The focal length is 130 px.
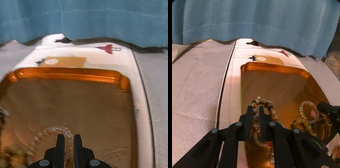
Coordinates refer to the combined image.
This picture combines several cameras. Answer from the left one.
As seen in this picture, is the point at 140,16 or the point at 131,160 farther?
the point at 140,16

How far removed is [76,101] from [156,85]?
0.507ft

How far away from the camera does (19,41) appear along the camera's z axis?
0.435m

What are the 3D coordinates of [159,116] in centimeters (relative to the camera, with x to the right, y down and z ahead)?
(11.2, 4.3, 16.0)

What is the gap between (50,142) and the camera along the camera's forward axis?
5.46 inches

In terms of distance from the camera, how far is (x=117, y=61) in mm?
292

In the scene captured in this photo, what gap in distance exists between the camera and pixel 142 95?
199 millimetres

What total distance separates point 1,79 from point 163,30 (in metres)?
0.407

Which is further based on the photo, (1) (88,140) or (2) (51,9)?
(2) (51,9)

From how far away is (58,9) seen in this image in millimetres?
380

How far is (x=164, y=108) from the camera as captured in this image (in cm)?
17.3

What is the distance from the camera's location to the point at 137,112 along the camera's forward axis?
170mm

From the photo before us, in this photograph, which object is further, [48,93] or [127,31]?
[127,31]

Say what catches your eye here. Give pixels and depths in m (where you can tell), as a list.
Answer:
- red clip (105, 49): 0.354 m
- clear crystal bracelet (46, 133)
- tray (67, 73): 0.246 m

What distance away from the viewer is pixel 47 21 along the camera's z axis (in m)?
0.414

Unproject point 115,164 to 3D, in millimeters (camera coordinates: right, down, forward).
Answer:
(37, 85, 115)

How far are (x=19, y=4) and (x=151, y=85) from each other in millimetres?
450

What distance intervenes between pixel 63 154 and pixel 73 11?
13.55 inches
